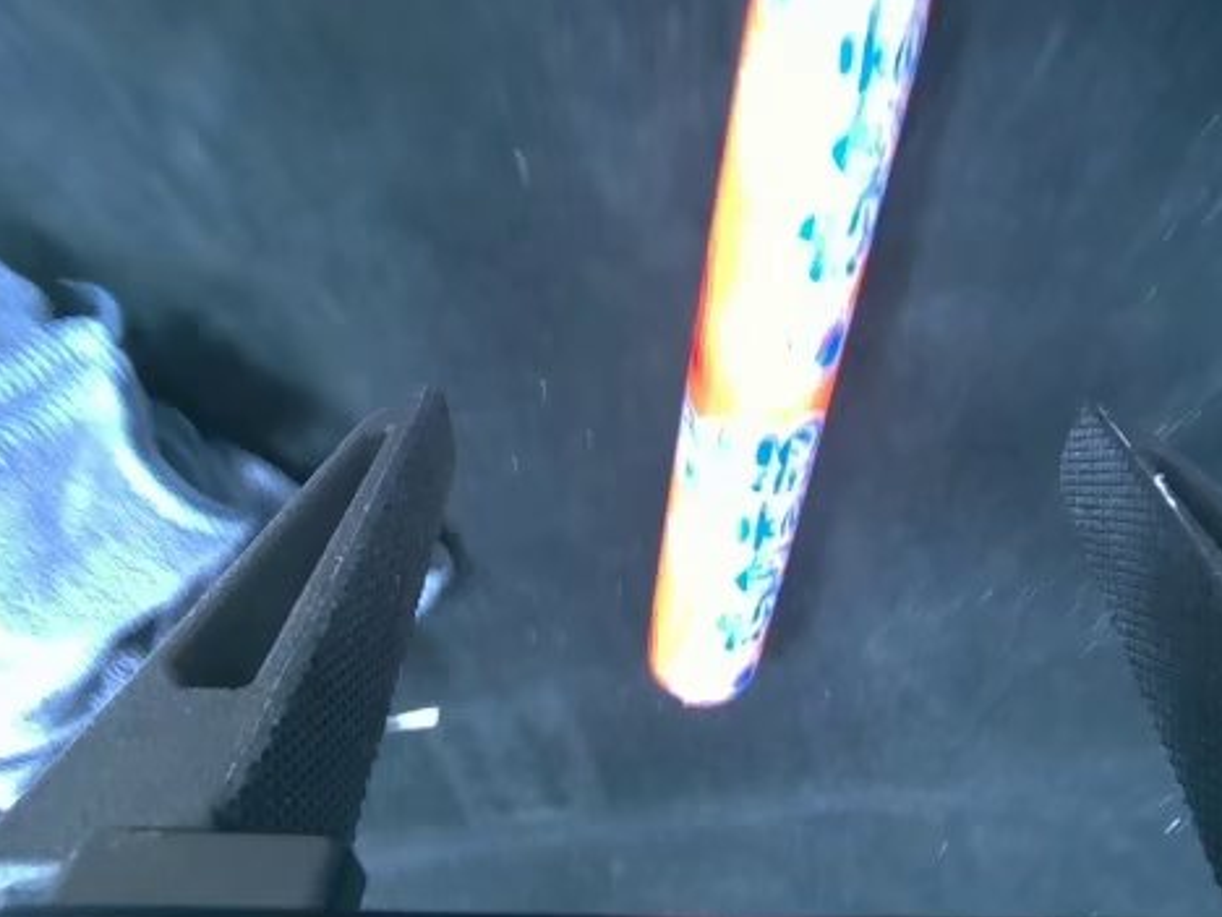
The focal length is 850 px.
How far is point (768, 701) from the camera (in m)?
0.233
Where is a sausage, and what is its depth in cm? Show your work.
Position in the image: (795, 330)
Edges: (695, 327), (842, 353)
Size in the image = √((842 − 695)² + (353 − 327)²) = 149 px
Actual size ≈ 2.7 cm
Depth = focal length × actual size ÷ size in the image = 850 × 2.7 ÷ 149 = 15.4 cm
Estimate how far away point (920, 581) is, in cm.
20.3
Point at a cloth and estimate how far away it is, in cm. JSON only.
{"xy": [22, 591], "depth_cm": 17.6}
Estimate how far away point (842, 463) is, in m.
0.188
